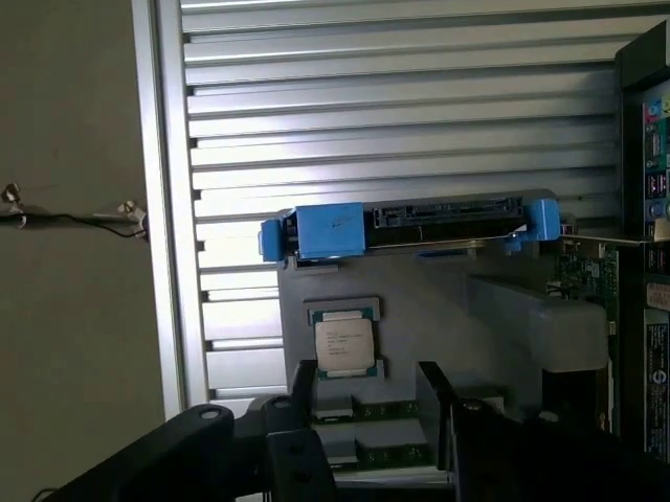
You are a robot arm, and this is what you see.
Please determine how far apart the slatted metal table at <419, 105> and the hard drive at <419, 226> are. [cm] No need to be exact.
Answer:
19
Judge whether the grey tray at <451, 315> lies more than 61 centimeters away from the camera. Answer yes or no.
Answer:
no
Is it the hard drive at <419, 226> or the cpu at <342, 347> that's farther from the camera?
Answer:
cpu
Camera-to-point at <337, 289> range, in cm? No need to be exact.
Answer:
31
Is the slatted metal table at <419, 105> nearer to the point the photo was taken from than the point at <143, 309>? Answer yes or no.
Answer:
yes
When you look at this picture and think about how far things are from the camera, which would you say is nearer, the point at <17, 417> or the point at <561, 48>?
Answer:
point at <561, 48>
Report the depth value at the point at <385, 139>. [cm] No need to be exact.
Answer:
31
What's the camera's distance to the point at <645, 383>, in cm? No need to be exact.
Answer:
30
